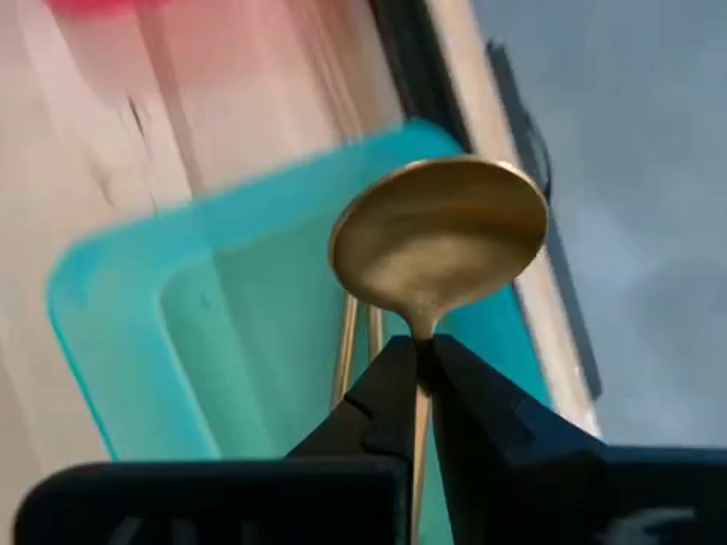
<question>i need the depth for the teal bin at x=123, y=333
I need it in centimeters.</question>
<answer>Estimated at 20.2 centimeters.</answer>
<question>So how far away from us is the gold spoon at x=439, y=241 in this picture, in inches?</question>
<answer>That's 4.1 inches.</answer>
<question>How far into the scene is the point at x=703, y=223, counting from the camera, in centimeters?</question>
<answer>Approximately 116.2 centimeters.</answer>
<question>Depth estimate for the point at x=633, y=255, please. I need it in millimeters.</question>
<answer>I'd estimate 1136 millimeters.</answer>
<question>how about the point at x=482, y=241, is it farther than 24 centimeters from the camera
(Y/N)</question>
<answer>N</answer>
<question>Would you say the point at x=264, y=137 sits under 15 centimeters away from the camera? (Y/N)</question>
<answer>N</answer>
